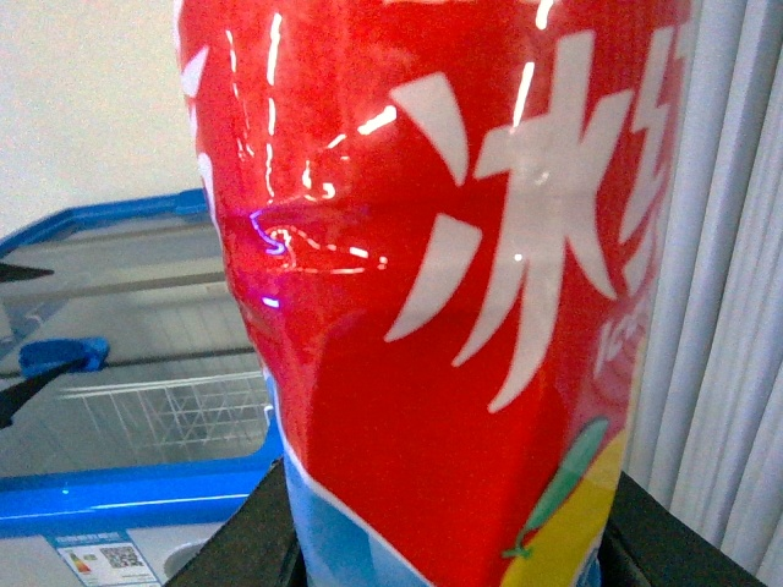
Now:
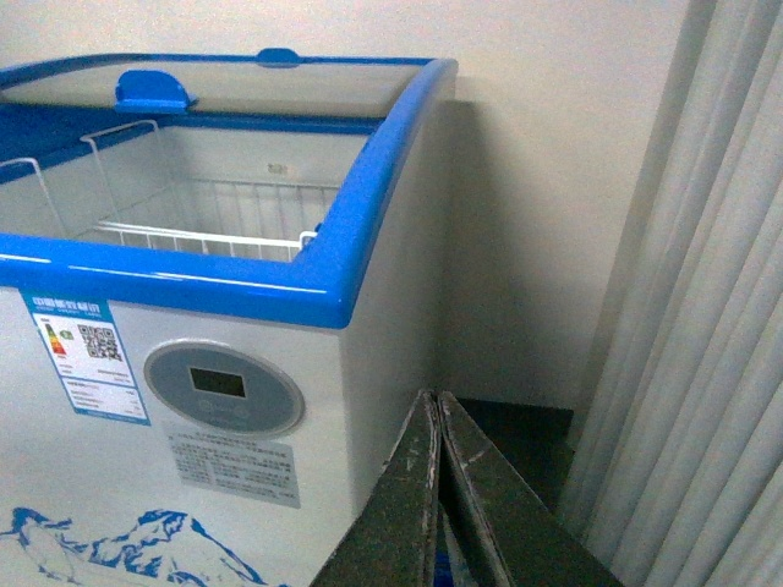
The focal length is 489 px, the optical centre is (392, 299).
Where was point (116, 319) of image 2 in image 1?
[135, 539]
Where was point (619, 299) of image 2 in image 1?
hidden
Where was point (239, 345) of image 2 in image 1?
hidden
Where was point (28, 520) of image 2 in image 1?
out of view
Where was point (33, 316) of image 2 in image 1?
[57, 550]
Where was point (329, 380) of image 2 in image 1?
hidden
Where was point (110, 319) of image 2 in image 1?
[129, 540]
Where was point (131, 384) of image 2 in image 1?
[153, 580]
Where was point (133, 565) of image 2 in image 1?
out of view
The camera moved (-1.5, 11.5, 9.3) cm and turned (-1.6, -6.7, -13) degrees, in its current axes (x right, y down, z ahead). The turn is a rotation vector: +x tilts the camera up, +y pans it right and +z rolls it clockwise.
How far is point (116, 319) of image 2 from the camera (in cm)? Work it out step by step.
In image 1: (135, 539)
Lens distortion: small
Without the rotation = (135, 539) rotated by (1.6, 6.7, 13) degrees = (164, 456)
Parallax in y = 456 − 319 = 137 px
Pixels from centre = 456 − 299 = 157 px
Depth = (focal length × move down − pixels from centre × move ahead) ÷ parallax = (489 × 11.5 − 157 × 9.3) ÷ 137 = (5623.5 − 1460.1) ÷ 137 = 4163.4 ÷ 137 = 30.4 cm
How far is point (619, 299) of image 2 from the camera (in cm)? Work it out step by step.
In image 1: hidden, so can't triangulate
Depth by eye ≈ 80.3 cm
